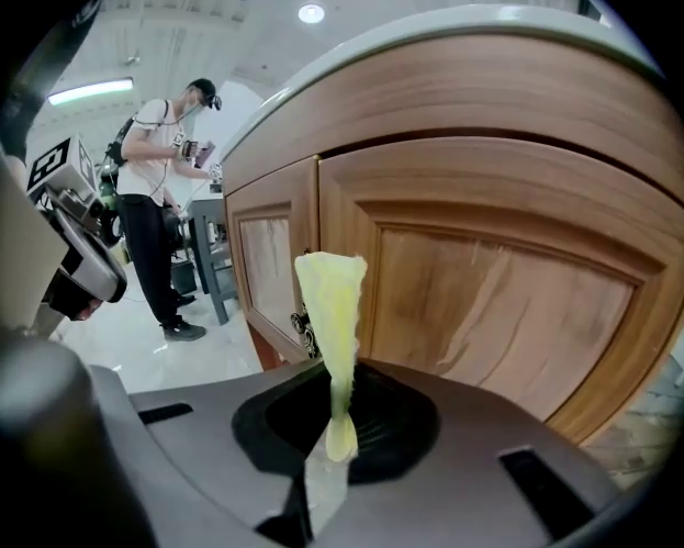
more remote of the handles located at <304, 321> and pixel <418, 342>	handles located at <304, 321>
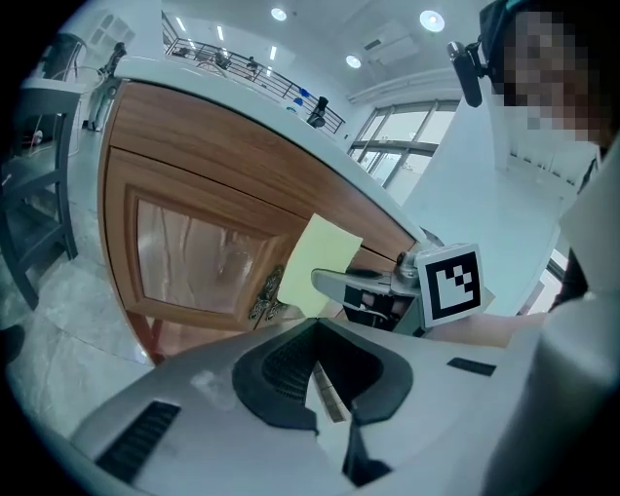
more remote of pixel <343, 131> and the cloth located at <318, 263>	pixel <343, 131>
